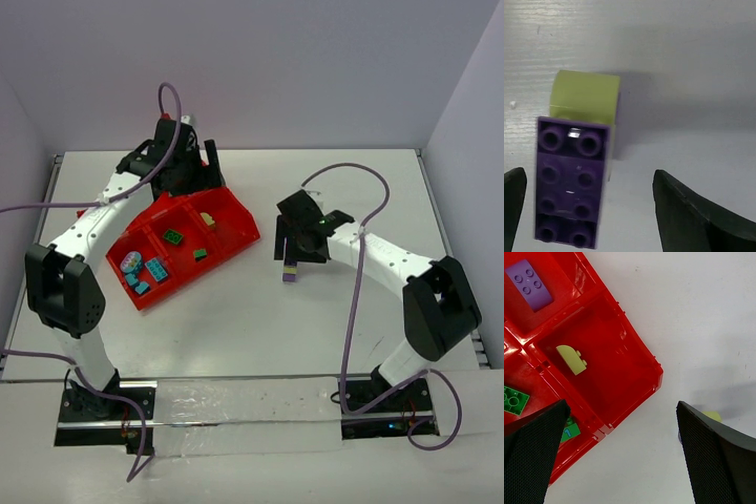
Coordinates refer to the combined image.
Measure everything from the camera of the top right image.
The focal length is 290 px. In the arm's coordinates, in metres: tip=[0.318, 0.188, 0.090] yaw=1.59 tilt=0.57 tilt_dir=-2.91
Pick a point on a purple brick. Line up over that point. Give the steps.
Purple brick: at (570, 183)
Going straight down, the gripper lands at: (587, 176)
Error right in the picture ≈ -0.005 m
Error up in the picture ≈ 0.003 m
Picture right, in the arm's axes = (cos(yaw), sin(yaw)) = (cos(1.59), sin(1.59)) = (-0.019, 1.000)
Picture up, in the arm's axes = (-sin(yaw), cos(yaw)) = (-1.000, -0.019)
Move = error right · picture right + error up · picture up = -0.005 · (-0.019, 1.000) + 0.003 · (-1.000, -0.019) = (-0.003, -0.005) m
Goal = tip + move = (0.318, 0.188) + (-0.003, -0.005) = (0.315, 0.183) m
Length of the move = √((-0.003)² + (-0.005)²) = 0.006 m
Lined up to begin with (within 0.02 m)? 0.006 < 0.02, so yes
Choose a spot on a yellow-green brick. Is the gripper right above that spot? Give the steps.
Yellow-green brick: at (586, 97)
Going straight down, the gripper lands at: (587, 176)
Error right in the picture ≈ -0.001 m
Error up in the picture ≈ 0.039 m
Picture right, in the arm's axes = (cos(yaw), sin(yaw)) = (cos(1.59), sin(1.59)) = (-0.019, 1.000)
Picture up, in the arm's axes = (-sin(yaw), cos(yaw)) = (-1.000, -0.019)
Move = error right · picture right + error up · picture up = -0.001 · (-0.019, 1.000) + 0.039 · (-1.000, -0.019) = (-0.039, -0.002) m
Goal = tip + move = (0.318, 0.188) + (-0.039, -0.002) = (0.279, 0.186) m
Length of the move = √((-0.039)² + (-0.002)²) = 0.039 m
Lined up (within 0.02 m)? 0.039 ≥ 0.02, so no
